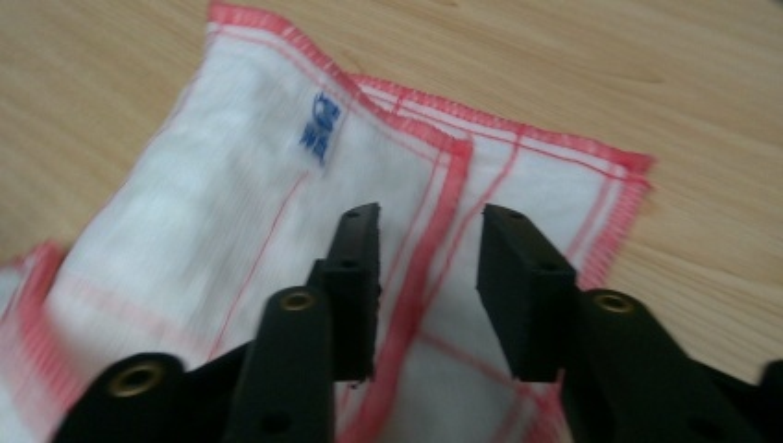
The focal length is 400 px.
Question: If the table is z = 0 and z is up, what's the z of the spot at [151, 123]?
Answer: 0.0 inches

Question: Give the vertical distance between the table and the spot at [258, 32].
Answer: 0.6 inches

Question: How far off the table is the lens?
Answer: 4.8 inches

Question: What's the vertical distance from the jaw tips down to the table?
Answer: 0.8 inches

